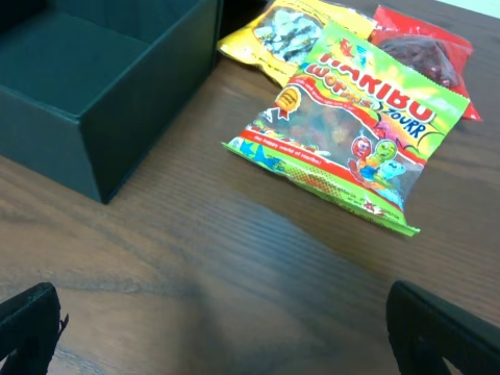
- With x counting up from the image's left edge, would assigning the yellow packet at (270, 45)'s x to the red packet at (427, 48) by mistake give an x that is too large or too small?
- too small
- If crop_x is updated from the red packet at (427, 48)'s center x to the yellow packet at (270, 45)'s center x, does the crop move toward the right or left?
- left
